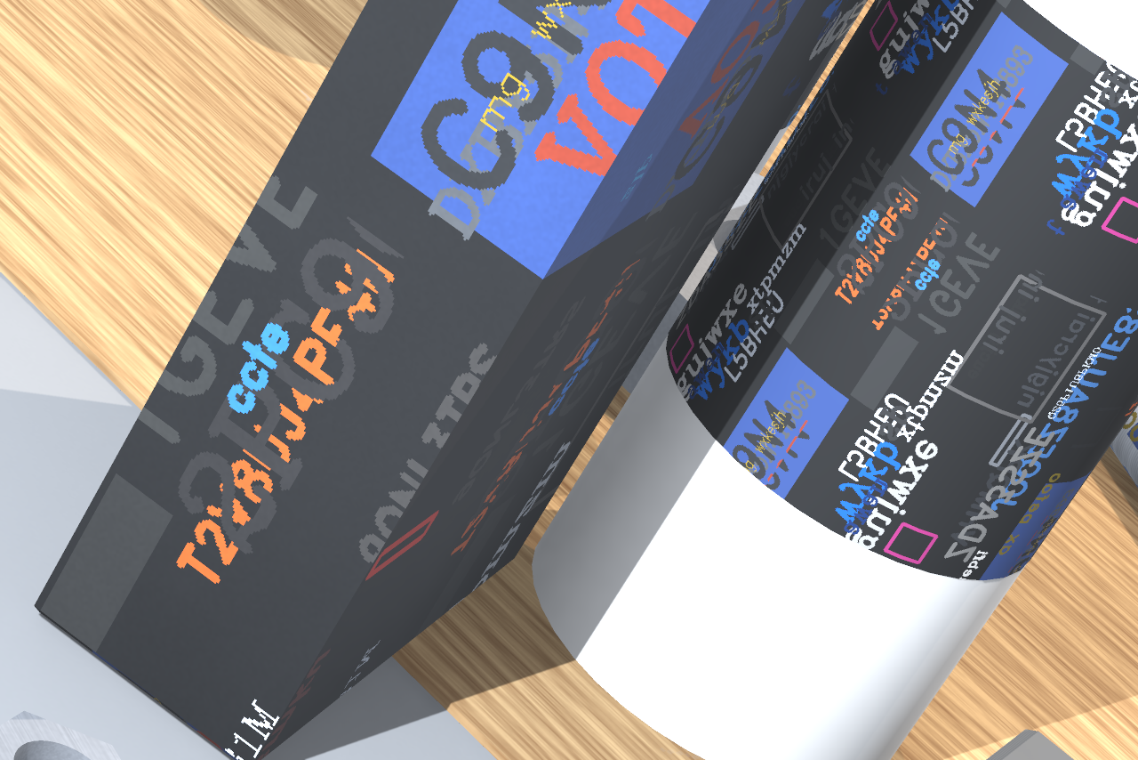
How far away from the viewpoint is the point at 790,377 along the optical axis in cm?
49.5

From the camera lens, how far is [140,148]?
58.3 centimetres

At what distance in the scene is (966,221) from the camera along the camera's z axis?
47.9 cm

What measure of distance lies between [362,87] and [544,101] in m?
0.023

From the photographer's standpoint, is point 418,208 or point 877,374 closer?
point 418,208

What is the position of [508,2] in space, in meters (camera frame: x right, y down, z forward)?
(-0.007, -0.042, 0.418)

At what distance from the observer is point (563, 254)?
1.399ft

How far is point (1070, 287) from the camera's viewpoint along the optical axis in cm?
48.1

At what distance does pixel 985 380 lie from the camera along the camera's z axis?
1.598 ft

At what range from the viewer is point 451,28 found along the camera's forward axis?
1.382 ft

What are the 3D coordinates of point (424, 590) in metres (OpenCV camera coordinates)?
(-0.019, 0.027, 0.486)

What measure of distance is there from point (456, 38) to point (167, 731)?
9.7cm

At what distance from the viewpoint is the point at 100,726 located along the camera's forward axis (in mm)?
453

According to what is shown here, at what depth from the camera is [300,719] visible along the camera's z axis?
0.466m

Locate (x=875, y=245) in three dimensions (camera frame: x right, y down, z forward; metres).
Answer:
(0.040, -0.018, 0.486)

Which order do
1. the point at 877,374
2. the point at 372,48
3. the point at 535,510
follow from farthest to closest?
the point at 535,510 → the point at 877,374 → the point at 372,48

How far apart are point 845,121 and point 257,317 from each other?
0.093 meters

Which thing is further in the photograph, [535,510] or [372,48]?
[535,510]

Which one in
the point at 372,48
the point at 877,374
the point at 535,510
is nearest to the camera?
the point at 372,48

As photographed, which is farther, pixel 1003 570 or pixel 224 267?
pixel 1003 570

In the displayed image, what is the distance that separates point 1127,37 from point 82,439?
0.150 metres
